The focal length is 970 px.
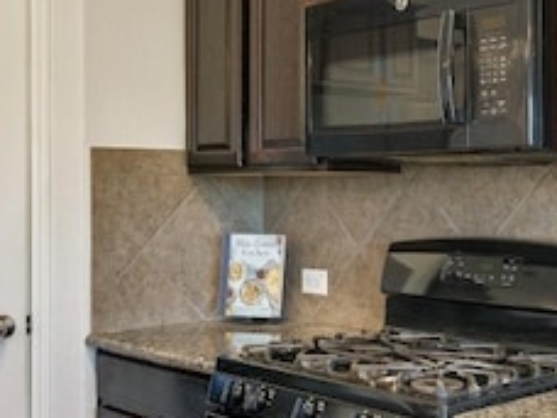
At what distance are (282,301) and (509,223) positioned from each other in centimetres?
94

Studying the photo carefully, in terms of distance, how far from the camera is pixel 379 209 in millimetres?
2994

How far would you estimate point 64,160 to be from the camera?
3.02 m

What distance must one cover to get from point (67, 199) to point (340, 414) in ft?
4.23

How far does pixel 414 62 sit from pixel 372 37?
0.17 meters

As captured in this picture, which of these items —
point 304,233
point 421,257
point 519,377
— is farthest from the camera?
point 304,233

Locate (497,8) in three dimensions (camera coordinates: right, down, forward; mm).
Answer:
(478, -438, 2074)

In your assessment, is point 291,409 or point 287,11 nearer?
point 291,409

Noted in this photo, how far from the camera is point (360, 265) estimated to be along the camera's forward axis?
3.07 metres

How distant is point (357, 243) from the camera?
3073mm

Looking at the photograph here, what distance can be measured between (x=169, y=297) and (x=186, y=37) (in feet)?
2.77

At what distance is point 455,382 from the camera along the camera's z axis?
2049 millimetres

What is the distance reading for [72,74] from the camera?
9.89ft

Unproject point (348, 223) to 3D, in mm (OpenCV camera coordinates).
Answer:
(227, 47, 3110)

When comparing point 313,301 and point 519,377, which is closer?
point 519,377

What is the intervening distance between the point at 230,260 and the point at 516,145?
138cm

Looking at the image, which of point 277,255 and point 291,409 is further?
point 277,255

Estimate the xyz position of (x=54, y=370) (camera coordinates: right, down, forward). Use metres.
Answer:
(-0.66, 0.48, 3.01)

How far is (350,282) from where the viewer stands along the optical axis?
3.10 meters

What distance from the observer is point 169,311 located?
3.18m

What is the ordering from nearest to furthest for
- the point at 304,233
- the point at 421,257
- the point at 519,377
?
the point at 519,377, the point at 421,257, the point at 304,233

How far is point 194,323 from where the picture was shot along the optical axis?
3.20 metres

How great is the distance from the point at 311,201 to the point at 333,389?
3.91ft
